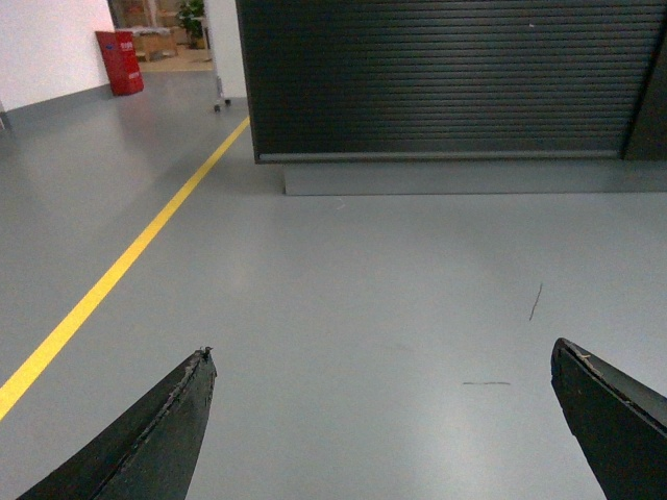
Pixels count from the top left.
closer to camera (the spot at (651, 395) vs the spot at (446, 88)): The spot at (651, 395).
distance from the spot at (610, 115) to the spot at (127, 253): 1.66 metres.
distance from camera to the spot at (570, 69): 1.36 metres.
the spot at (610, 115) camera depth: 1.43 metres.
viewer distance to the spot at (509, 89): 1.39 metres.
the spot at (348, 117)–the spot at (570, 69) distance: 0.74 metres.
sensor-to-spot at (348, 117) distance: 1.44 metres.
